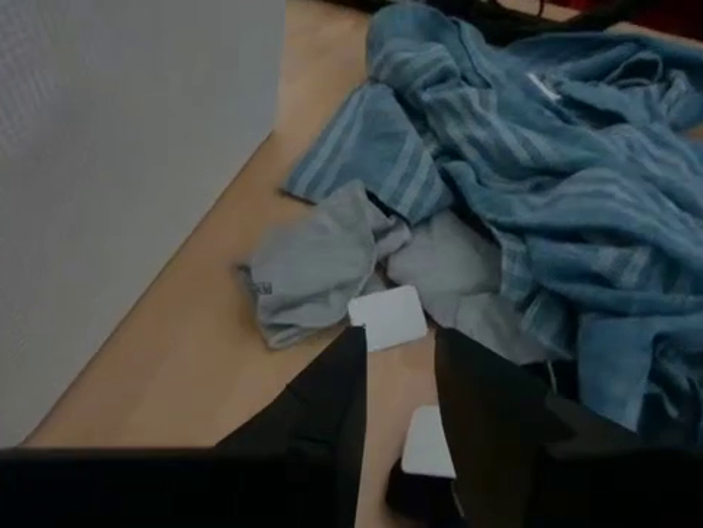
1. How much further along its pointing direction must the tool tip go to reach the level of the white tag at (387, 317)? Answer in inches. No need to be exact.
7 in
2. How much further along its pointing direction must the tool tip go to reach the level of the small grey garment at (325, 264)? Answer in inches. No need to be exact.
8 in
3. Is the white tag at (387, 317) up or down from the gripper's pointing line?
down
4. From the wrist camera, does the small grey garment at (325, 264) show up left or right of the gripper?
left
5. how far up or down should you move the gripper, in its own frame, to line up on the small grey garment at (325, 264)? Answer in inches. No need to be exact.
down: 2 in
